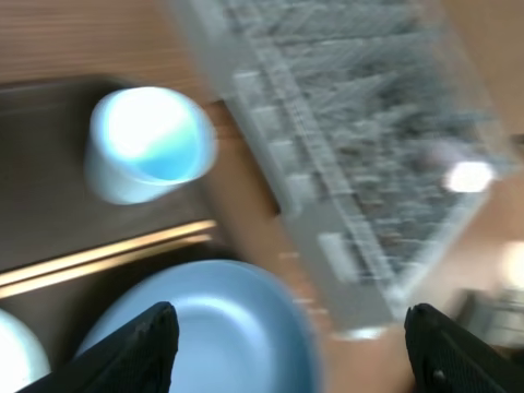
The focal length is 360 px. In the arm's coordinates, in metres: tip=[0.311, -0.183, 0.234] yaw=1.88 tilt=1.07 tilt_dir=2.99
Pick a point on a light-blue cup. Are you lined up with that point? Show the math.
Light-blue cup: at (153, 143)
Where the gripper would land, going straight down: (94, 347)
Gap right in the picture ≈ 0.001 m
Gap up in the picture ≈ 0.158 m
Picture right, in the arm's axes = (cos(yaw), sin(yaw)) = (cos(1.88), sin(1.88)) = (-0.304, 0.953)
Picture up, in the arm's axes = (-sin(yaw), cos(yaw)) = (-0.953, -0.304)
Move = gap right × picture right + gap up × picture up = 0.001 × (-0.304, 0.953) + 0.158 × (-0.953, -0.304) = (-0.151, -0.047) m
Target = tip + move = (0.311, -0.183) + (-0.151, -0.047) = (0.160, -0.230) m
Distance to move = √((-0.151)² + (-0.047)²) = 0.158 m
Lined up (within 0.02 m)? 0.158 ≥ 0.02, so no
